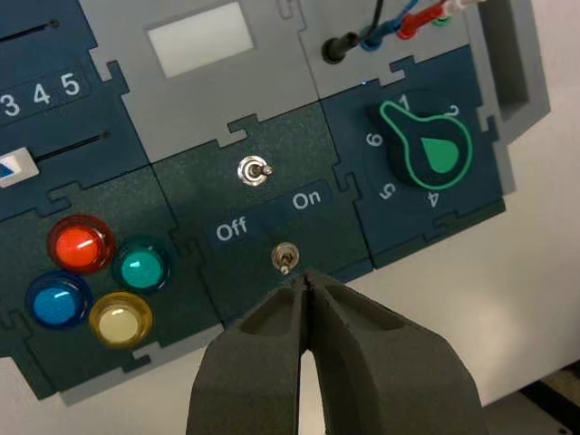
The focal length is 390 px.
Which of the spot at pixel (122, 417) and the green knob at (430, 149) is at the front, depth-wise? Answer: green knob at (430, 149)
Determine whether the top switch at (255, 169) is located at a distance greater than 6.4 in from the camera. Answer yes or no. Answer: yes
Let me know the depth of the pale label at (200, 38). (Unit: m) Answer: 0.203
